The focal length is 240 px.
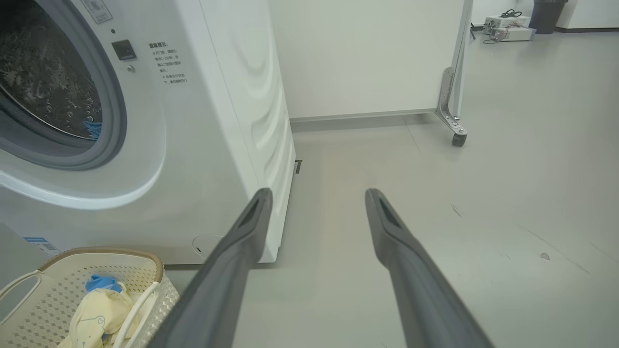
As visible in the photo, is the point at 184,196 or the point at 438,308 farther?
the point at 184,196

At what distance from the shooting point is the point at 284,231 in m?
0.549

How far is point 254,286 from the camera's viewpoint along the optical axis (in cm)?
45.0

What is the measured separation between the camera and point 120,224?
0.398 meters

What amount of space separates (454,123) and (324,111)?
1.395 feet

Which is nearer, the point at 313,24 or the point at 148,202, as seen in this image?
the point at 148,202

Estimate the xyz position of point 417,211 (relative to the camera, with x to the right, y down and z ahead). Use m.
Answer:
(0.252, 0.042, 0.548)

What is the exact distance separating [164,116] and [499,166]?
771 mm

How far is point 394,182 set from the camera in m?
0.639

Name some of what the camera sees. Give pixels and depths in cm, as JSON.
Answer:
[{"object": "caster", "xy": [459, 139], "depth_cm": 72.3}, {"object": "white partition panel", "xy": [367, 53], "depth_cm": 71.1}, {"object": "washing machine", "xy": [213, 126], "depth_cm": 27.7}]

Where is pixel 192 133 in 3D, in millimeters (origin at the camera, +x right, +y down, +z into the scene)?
(-137, -71, 283)

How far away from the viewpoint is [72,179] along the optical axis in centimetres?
36.0

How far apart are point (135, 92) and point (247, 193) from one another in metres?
0.177

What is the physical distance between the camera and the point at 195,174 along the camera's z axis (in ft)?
1.056

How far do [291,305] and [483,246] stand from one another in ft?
1.254

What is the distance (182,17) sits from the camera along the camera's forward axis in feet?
0.697

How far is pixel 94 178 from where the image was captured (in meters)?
0.355

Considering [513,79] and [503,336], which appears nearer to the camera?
[503,336]
